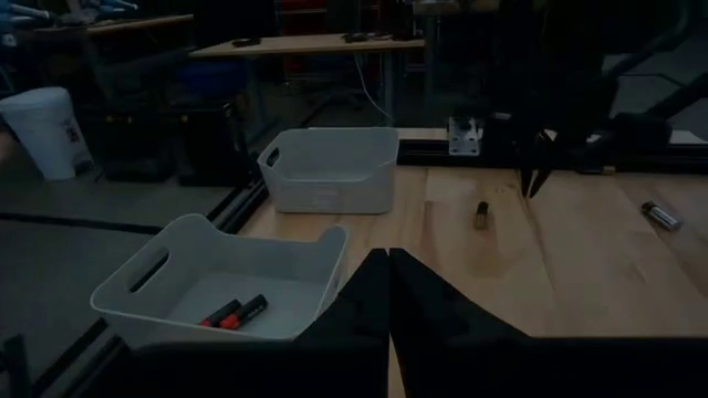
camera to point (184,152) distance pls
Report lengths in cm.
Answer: It's 236.3cm away.
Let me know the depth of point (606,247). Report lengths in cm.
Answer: Its depth is about 41.2cm.
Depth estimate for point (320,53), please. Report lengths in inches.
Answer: Around 100.0in.
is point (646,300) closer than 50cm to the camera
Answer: Yes.
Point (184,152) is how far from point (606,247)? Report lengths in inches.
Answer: Looks like 96.5in.
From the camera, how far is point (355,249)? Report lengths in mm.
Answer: 443mm.
